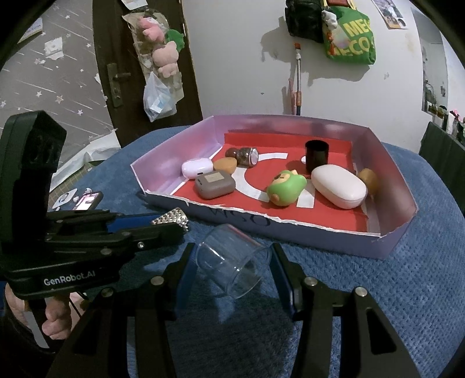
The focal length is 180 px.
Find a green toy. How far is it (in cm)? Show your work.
Location: (283, 192)
Endpoints: (274, 179), (298, 197)
Size in the image = √((298 − 274)² + (197 − 179)²) = 30 px
True size ≈ 3.4 cm
Depth = focal length × true size / size in the image = 180 × 3.4 / 30 = 20.4 cm
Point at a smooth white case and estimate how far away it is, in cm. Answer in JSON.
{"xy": [339, 185], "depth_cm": 17.9}
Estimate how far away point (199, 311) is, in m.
0.13
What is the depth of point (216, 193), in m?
0.22
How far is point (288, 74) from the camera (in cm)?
91.1
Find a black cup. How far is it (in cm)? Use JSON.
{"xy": [314, 159], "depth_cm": 22.8}
